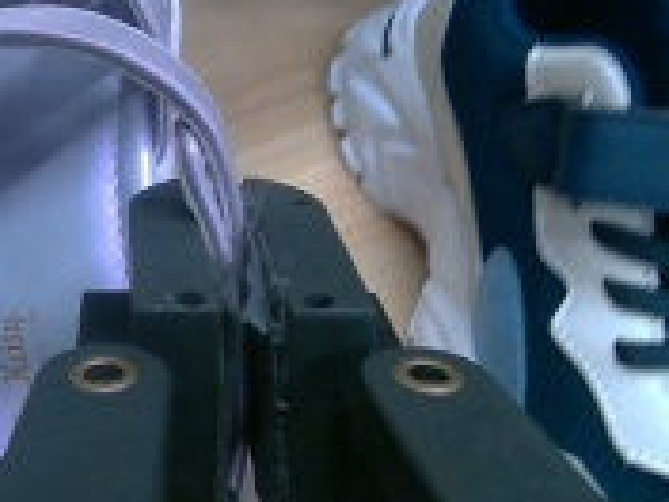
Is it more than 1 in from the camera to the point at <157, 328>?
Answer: Yes.
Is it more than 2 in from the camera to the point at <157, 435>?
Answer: Yes.
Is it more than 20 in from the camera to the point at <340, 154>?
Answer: No.
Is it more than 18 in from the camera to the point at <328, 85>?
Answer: No.
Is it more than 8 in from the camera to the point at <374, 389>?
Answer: No.
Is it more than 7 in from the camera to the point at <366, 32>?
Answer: Yes.
